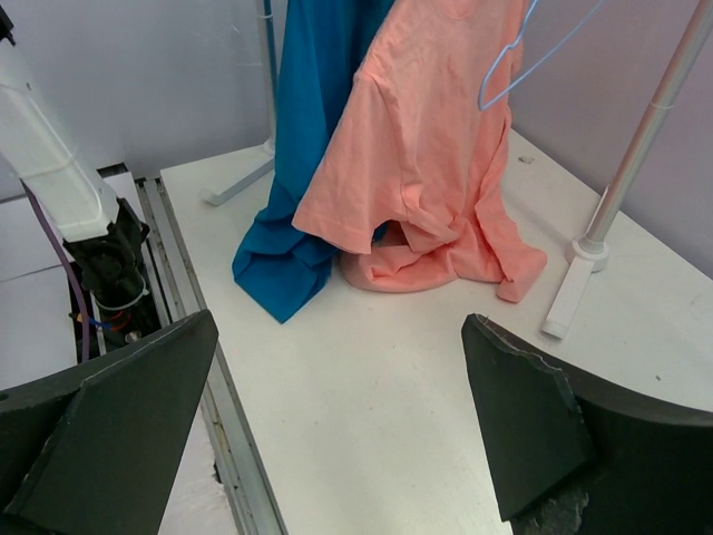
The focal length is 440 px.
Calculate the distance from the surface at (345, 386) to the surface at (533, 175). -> 21.9 in
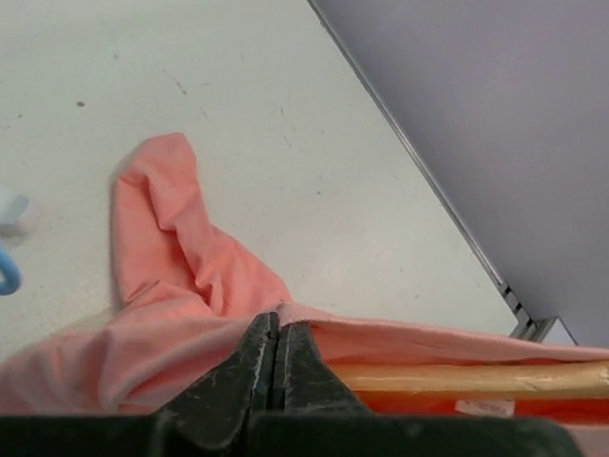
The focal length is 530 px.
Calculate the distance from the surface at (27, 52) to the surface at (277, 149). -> 10.4 in
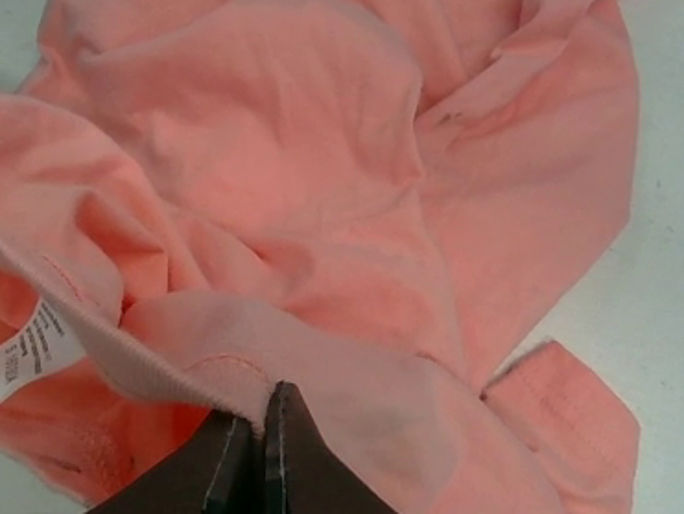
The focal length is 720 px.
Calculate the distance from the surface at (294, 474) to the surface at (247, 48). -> 8.9 in
